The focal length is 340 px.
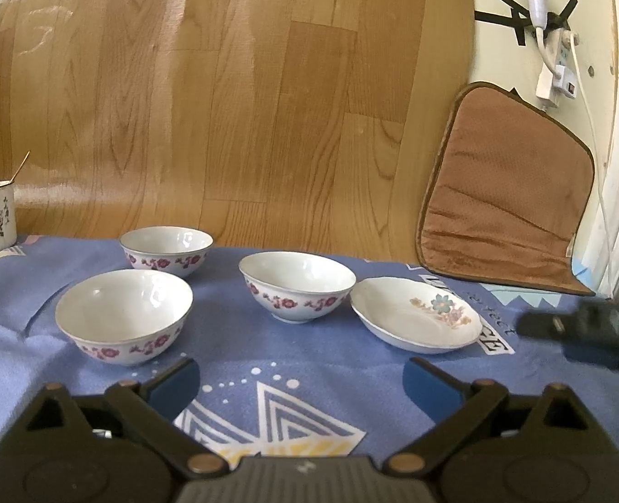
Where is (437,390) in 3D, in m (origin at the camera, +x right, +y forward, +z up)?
(0.045, 0.106, -0.048)

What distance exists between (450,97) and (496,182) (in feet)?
0.481

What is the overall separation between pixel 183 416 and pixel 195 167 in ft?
1.161

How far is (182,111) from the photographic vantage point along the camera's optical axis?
403 millimetres

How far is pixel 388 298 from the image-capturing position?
0.302 meters

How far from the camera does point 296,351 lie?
219 mm

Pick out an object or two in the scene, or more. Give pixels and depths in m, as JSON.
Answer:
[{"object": "wood-pattern sheet", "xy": [229, 106], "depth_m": 0.409}, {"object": "brown cushion", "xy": [503, 197], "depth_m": 0.471}]

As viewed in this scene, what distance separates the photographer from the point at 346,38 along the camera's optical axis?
1.265ft

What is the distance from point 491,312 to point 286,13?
439 mm

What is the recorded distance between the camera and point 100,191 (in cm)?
41.7

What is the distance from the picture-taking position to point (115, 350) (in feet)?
0.496

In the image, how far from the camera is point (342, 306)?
0.953 feet

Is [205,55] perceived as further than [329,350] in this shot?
Yes

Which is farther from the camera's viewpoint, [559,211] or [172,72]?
[559,211]

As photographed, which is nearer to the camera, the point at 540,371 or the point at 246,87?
the point at 540,371

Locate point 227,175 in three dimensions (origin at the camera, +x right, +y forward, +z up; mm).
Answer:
(-109, 441, 104)

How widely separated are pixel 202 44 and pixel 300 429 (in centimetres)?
44.5

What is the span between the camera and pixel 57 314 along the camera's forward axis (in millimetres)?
158
